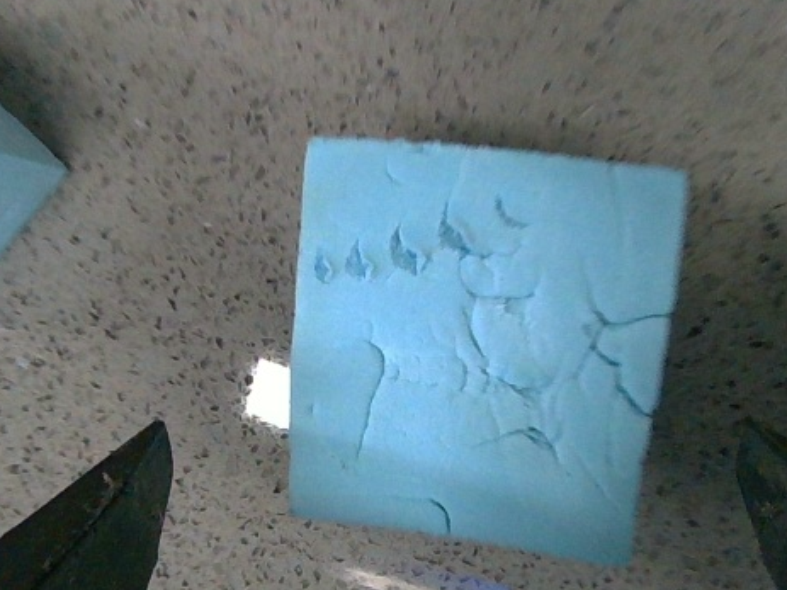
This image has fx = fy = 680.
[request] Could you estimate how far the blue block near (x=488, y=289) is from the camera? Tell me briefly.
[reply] The distance from the camera to the blue block near (x=488, y=289) is 101 millimetres.
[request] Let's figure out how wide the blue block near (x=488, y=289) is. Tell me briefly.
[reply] Measured across, the blue block near (x=488, y=289) comes to 55 millimetres.
